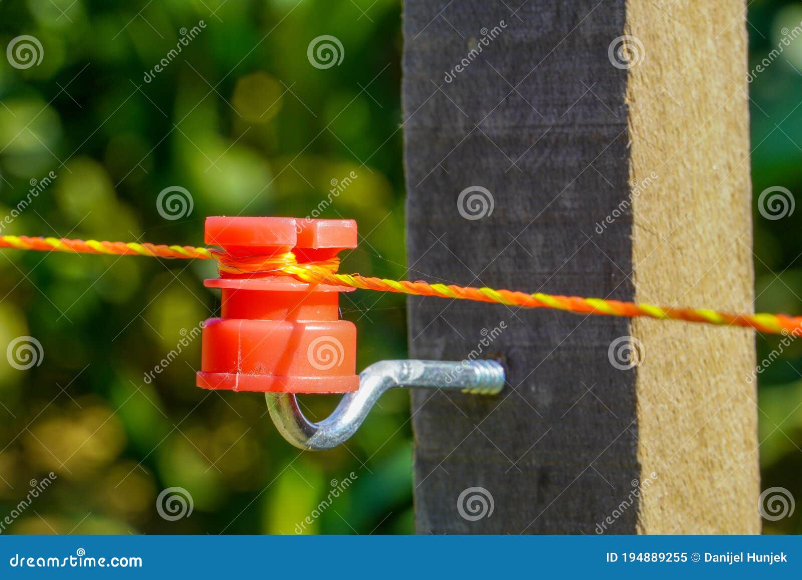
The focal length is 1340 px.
Work out how far the galvanized steel hook at 374,391 is from the camera's viewpoint. Reply in plain English.
=> Its depth is about 12.6 inches.
Give me the range from the camera to pixel 453,16. Reply in plain English.
=> 13.2 inches or so.
Please tell me the depth of pixel 467,27 as seen from the camera. Reply in plain English.
=> Depth: 13.1 inches.
The red plastic insulator is how far from the camera? Reply in plain English.
=> Somewhere near 12.1 inches.
Range to pixel 575,177? Reply in plain English.
=> 12.6 inches from the camera.
